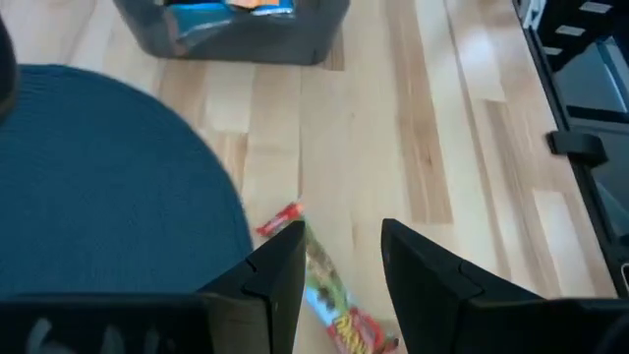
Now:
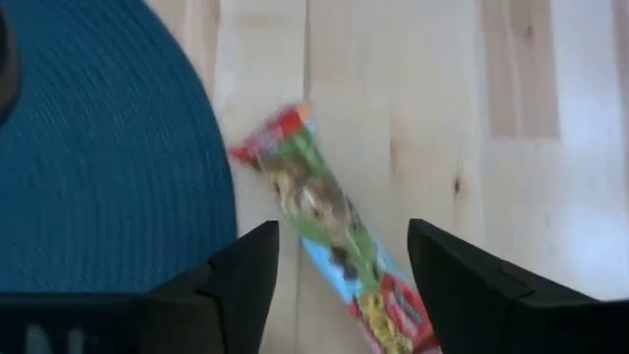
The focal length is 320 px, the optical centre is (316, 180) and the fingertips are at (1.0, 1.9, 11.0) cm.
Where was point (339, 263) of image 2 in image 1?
[323, 299]
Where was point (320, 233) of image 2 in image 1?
[312, 280]
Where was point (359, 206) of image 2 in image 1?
[335, 263]
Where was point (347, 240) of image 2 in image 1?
[329, 283]
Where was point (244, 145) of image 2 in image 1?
[262, 226]
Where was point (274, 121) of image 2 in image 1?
[281, 211]
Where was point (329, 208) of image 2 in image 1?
[318, 263]
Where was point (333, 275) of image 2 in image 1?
[319, 308]
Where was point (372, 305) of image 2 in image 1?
[345, 324]
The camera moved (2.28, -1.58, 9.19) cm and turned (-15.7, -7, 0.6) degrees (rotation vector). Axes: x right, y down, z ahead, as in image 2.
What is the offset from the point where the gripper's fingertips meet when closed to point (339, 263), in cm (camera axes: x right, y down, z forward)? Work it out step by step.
In image 1: (323, 299)
Lens distortion: small
Without the rotation = (323, 299) rotated by (15.7, 7, -0.6) degrees = (362, 207)
Parallax in y = 207 − 263 = -56 px
Pixels from centre = 207 − 180 = 27 px
Depth = (focal length × move down − pixels from centre × move ahead) / parallax = (320 × (-1.58) − 27 × 9.19) / (-56) = (-505.6 − 248.13) / (-56) = -753.73 / (-56) = 13.5 cm
Right of the camera = (x − centre x) × depth / focal length = (339 − 316) × 13.5 / 320 = 1.0 cm
Down from the camera = (y − centre y) × depth / focal length = (263 − 180) × 13.5 / 320 = 3.5 cm
From the fingertips = (right, down, depth) − fingertips = (1.0, 3.5, 13.5) − (1.0, 1.9, 11.0) = (0.0, 1.6, 2.5) cm
Between the fingers? no
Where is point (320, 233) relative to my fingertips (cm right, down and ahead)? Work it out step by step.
In image 1: (312, 280)
Lens distortion: small
Without the rotation = (312, 280) rotated by (15.7, 7, -0.6) degrees = (351, 189)
Parallax in y = 189 − 233 = -44 px
Pixels from centre = 189 − 180 = 9 px
Depth = (focal length × move down − pixels from centre × move ahead) / parallax = (320 × (-1.58) − 9 × 9.19) / (-44) = (-505.6 − 82.71) / (-44) = -588.31 / (-44) = 13.4 cm
Right of the camera = (x − centre x) × depth / focal length = (320 − 316) × 13.4 / 320 = 0.2 cm
Down from the camera = (y − centre y) × depth / focal length = (233 − 180) × 13.4 / 320 = 2.2 cm
From the fingertips = (right, down, depth) − fingertips = (0.2, 2.2, 13.4) − (1.0, 1.9, 11.0) = (-0.8, 0.3, 2.4) cm
Between the fingers? no
